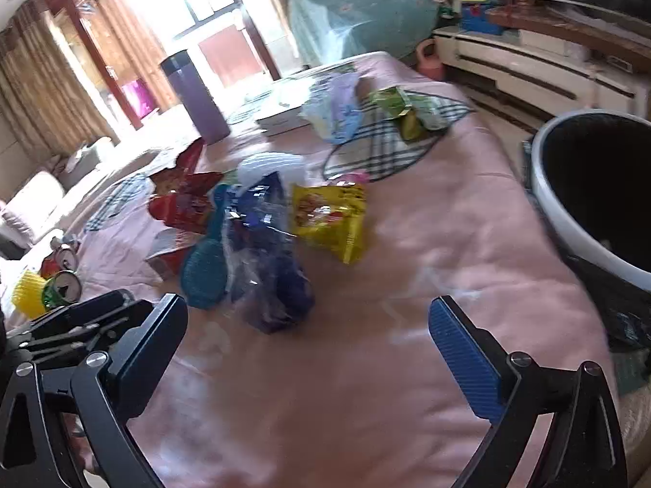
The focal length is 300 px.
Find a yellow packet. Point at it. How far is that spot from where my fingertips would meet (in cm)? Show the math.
Where the fingertips would meet: at (308, 293), depth ≈ 12.9 cm
Yellow packet: at (334, 220), depth ≈ 21.0 cm
Ahead = object depth - fingertip depth = 21.0 - 12.9 = 8.1 cm
Right of the fingertips ≈ 1.9 cm
Down from the fingertips ≈ -3.0 cm
Straight-line distance = √(ahead² + right² + down²) = √(8.1² + 1.9² + (-3.0)²) = 8.8 cm
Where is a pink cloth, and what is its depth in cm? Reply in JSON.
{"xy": [421, 228], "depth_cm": 21.1}
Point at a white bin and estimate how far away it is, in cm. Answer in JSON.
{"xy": [556, 213], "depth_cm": 13.7}
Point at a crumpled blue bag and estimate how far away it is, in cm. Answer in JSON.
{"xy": [269, 262], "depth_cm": 17.3}
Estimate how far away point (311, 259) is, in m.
0.232
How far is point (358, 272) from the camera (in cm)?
20.5
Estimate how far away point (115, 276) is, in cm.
33.9
